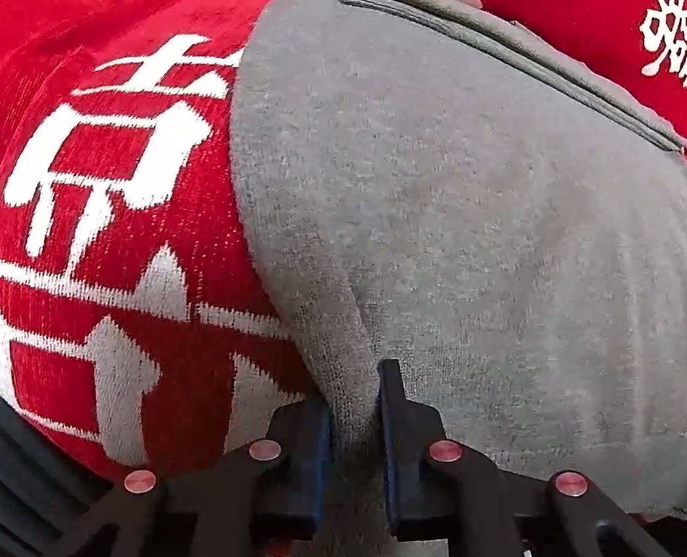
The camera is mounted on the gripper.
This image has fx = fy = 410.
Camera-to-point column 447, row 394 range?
Somewhere near 11.6 cm.

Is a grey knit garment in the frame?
yes

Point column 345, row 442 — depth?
It's 9.7 cm away.

